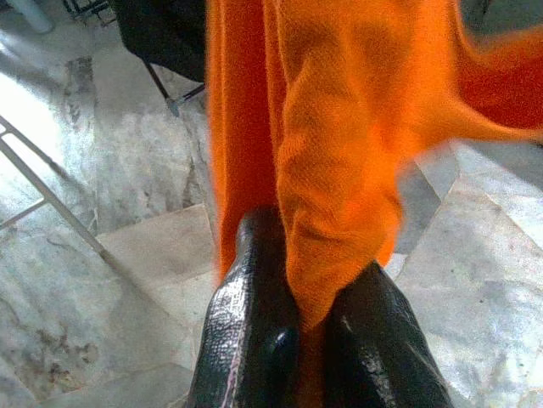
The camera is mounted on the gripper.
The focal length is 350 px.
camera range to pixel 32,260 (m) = 0.869
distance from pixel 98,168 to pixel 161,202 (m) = 0.236
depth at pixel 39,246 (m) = 0.885
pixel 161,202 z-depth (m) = 0.930
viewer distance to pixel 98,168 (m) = 0.993
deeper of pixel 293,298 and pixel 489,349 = pixel 489,349
